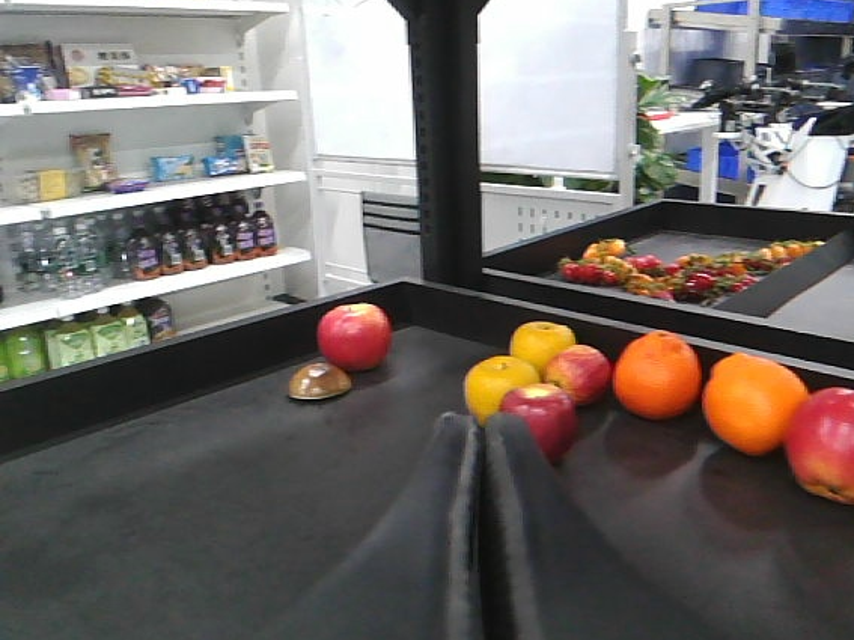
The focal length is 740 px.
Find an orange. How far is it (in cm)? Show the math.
Position in the image: (657, 375)
Opposite edges: (613, 375), (701, 375)
Span in the image = 701 - 613 = 88 px
Real span ≈ 9.0 cm
Distance = focal length × real span / span in the image = 740 × 9.0 / 88 = 75.7 cm
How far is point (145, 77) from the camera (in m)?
2.519
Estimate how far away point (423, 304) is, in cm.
112.6
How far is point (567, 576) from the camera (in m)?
0.073
